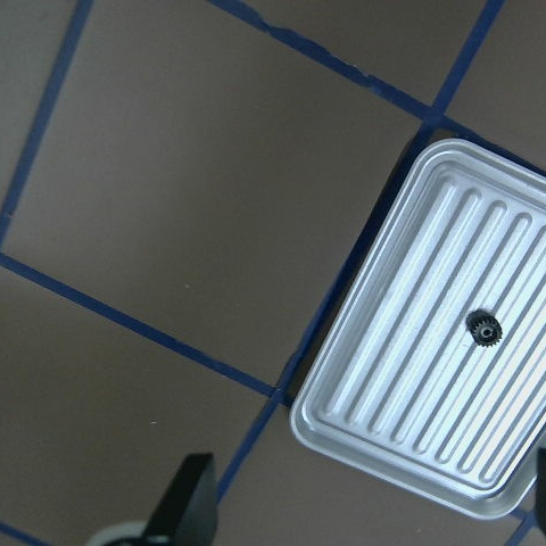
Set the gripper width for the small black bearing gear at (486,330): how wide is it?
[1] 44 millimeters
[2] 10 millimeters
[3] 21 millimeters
3
